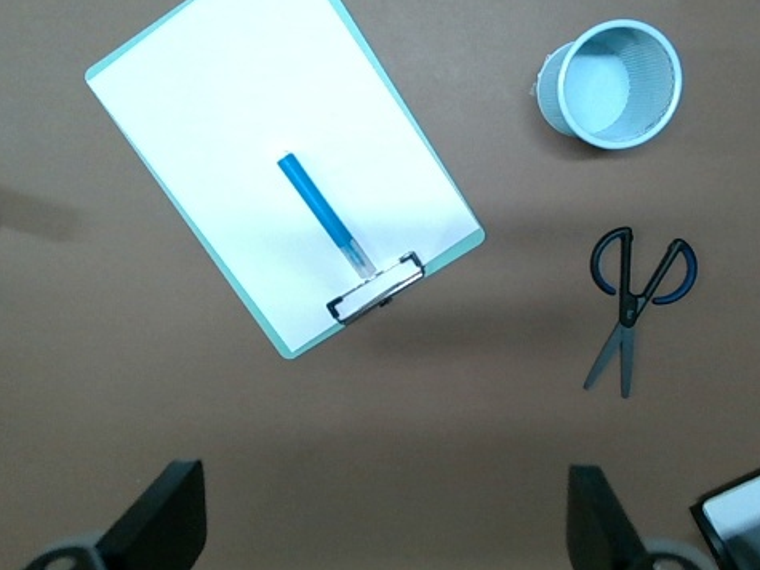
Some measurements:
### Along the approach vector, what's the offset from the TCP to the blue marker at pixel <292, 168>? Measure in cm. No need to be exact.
39

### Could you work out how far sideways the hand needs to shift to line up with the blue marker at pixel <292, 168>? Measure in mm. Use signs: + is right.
-107

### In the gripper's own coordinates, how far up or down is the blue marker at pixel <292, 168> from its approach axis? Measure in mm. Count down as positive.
-91

